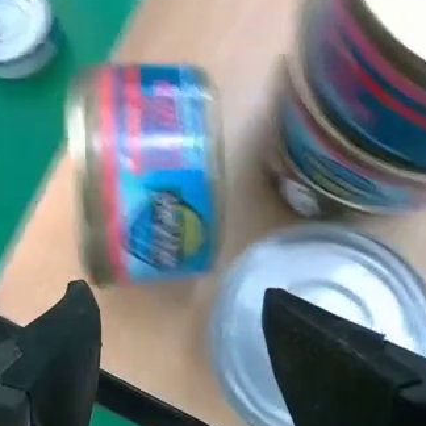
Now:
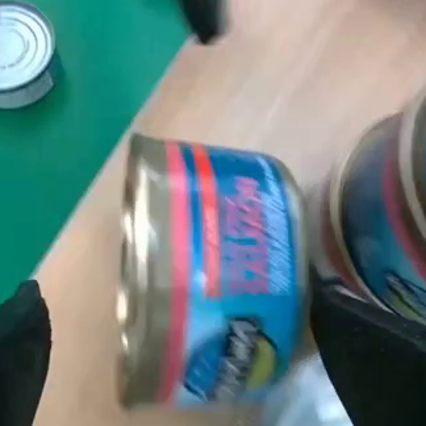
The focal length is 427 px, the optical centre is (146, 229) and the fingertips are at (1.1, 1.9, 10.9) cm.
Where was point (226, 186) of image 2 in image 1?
[147, 88]
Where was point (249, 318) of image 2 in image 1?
[169, 190]
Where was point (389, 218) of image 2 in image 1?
[293, 108]
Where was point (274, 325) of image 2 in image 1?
[192, 194]
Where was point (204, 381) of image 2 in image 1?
[145, 248]
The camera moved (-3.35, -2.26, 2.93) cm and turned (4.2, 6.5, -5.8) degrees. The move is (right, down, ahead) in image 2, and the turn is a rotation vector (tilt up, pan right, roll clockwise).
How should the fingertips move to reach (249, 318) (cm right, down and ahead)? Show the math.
In image 1: (169, 190)
Lens distortion: small
With the camera's turn undone = (169, 190) rotated by (-4.2, -6.5, 5.8) degrees = (123, 221)
Disparity in x = 123 - 249 = -126 px
Pixels from centre = 123 - 146 = -23 px
Depth = (focal length * move right - pixels from centre * move ahead) / disparity = (427 * (-3.35) - (-23) * 2.93) / (-126) = (-1430.45 - (-67.39)) / (-126) = -1363.06 / (-126) = 10.8 cm
Right of the camera = (x - centre x) * depth / focal length = (249 - 146) * 10.8 / 427 = 2.6 cm
Down from the camera = (y - centre y) * depth / focal length = (318 - 229) * 10.8 / 427 = 2.3 cm
From the fingertips = (right, down, depth) - fingertips = (2.6, 2.3, 10.8) - (1.1, 1.9, 10.9) = (1.5, 0.4, -0.1) cm
Between the fingers? yes
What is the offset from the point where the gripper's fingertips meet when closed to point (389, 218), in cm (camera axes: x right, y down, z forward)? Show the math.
In image 1: (293, 108)
Lens distortion: small
With the camera's turn undone = (293, 108) rotated by (-4.2, -6.5, 5.8) degrees = (248, 157)
Disparity in x = 248 - 389 = -141 px
Pixels from centre = 248 - 146 = 102 px
Depth = (focal length * move right - pixels from centre * move ahead) / disparity = (427 * (-3.35) - 102 * 2.93) / (-141) = (-1430.45 - 298.86) / (-141) = -1729.31 / (-141) = 12.3 cm
Right of the camera = (x - centre x) * depth / focal length = (389 - 146) * 12.3 / 427 = 7.0 cm
Down from the camera = (y - centre y) * depth / focal length = (218 - 229) * 12.3 / 427 = -0.3 cm
From the fingertips = (right, down, depth) - fingertips = (7.0, -0.3, 12.3) - (1.1, 1.9, 10.9) = (5.9, -2.2, 1.4) cm
Between the fingers? no
